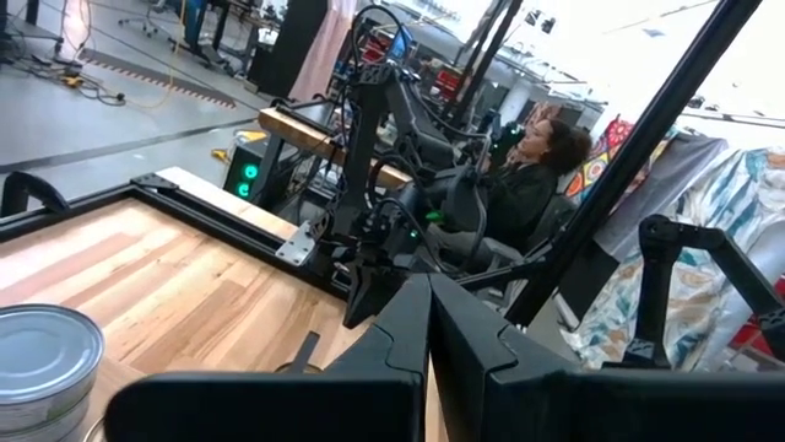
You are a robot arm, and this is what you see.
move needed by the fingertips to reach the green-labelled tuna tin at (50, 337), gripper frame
Left 25.9 cm; down 11.8 cm; forward 14.1 cm.
